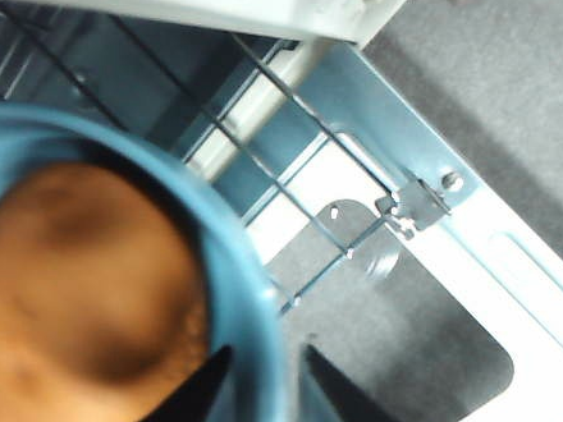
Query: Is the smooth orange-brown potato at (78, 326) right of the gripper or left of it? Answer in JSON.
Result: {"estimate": "left"}
